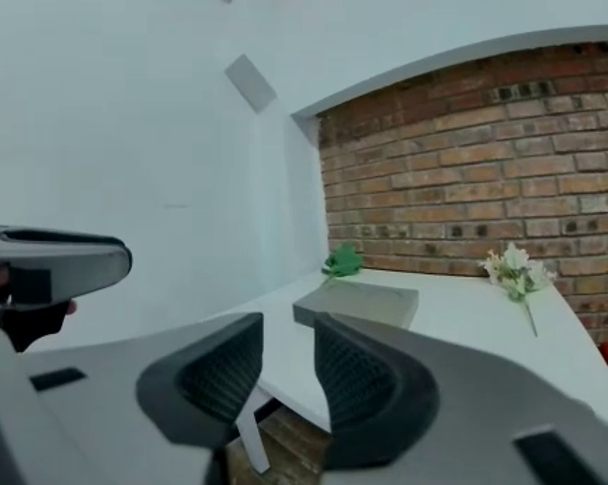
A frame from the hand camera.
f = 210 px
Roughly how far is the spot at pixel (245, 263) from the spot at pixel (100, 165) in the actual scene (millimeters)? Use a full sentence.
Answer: The real-world distance between the spot at pixel (245, 263) and the spot at pixel (100, 165) is approximately 595 millimetres.
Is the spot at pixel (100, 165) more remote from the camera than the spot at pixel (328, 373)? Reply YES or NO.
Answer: YES
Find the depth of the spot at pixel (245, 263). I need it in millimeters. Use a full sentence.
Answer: The camera sees the spot at pixel (245, 263) at a depth of 802 millimetres.
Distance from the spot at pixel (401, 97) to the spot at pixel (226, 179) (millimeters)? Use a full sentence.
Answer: The actual distance between the spot at pixel (226, 179) and the spot at pixel (401, 97) is close to 713 millimetres.
